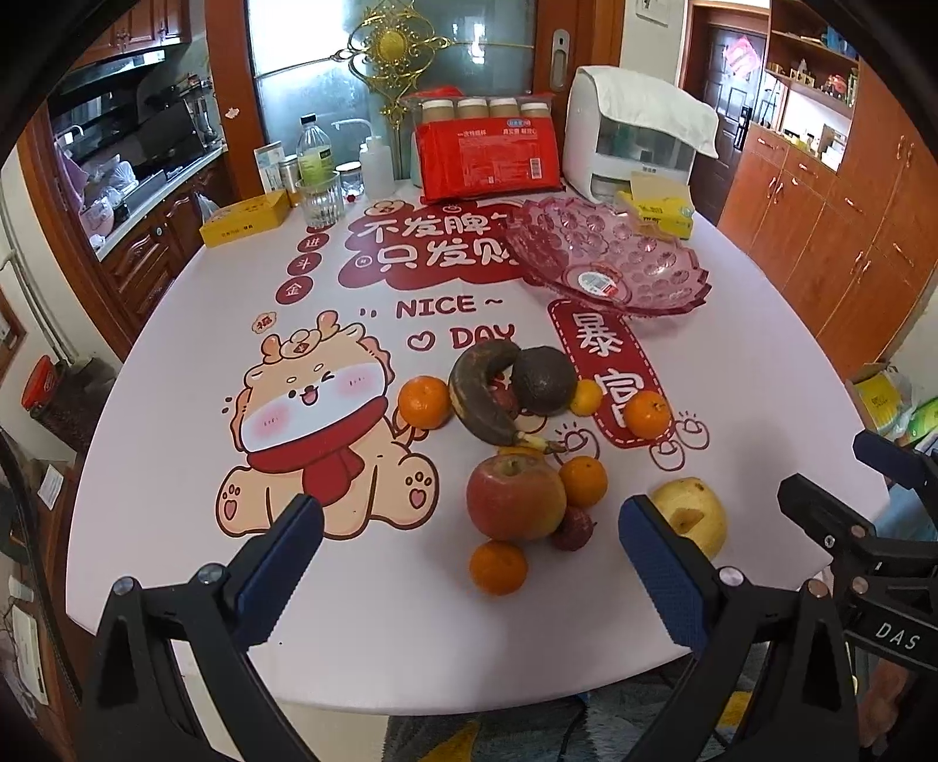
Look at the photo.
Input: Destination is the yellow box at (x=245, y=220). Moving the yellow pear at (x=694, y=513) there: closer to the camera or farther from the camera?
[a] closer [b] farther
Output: [b]
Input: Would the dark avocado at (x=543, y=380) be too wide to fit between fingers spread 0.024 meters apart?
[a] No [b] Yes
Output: [b]
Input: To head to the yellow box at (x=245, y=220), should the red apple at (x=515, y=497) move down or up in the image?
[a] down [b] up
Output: [b]
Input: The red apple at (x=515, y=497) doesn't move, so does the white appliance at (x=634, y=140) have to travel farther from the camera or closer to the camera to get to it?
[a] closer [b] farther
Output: [a]
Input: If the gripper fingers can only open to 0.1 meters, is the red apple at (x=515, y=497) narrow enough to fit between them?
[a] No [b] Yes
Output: [b]
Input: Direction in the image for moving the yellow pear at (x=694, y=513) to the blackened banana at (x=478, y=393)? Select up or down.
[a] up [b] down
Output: [a]
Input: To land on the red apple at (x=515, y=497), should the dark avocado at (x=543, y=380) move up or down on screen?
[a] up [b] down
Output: [b]
